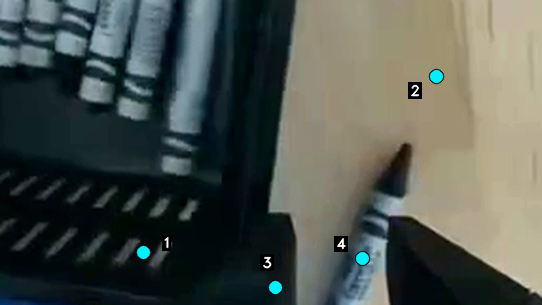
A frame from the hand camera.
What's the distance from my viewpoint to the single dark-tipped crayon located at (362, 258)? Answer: 6.4 inches.
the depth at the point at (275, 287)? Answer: 3.1 inches.
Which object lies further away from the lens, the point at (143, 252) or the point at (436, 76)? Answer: The point at (436, 76).
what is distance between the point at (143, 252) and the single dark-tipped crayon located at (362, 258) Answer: 2.4 inches.
